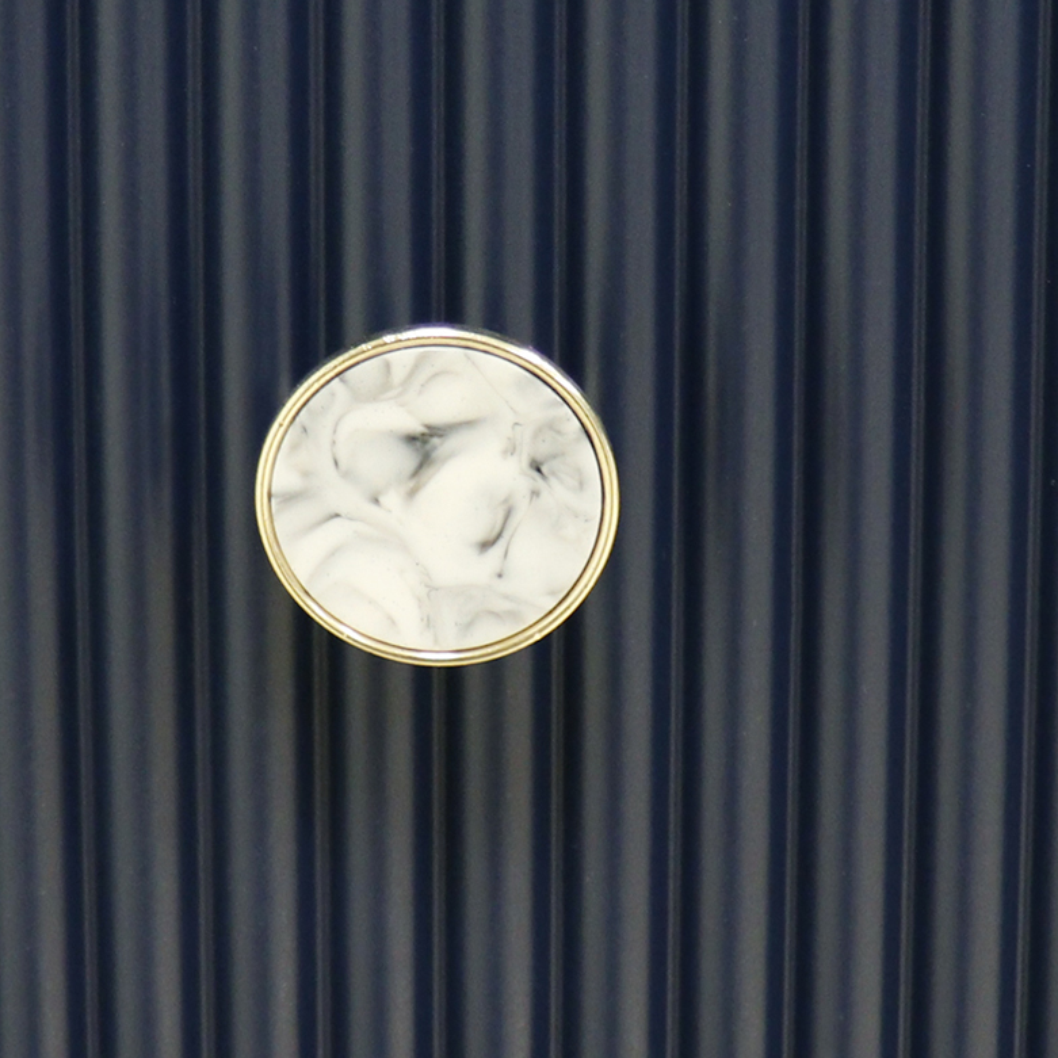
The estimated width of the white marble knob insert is 4 cm.
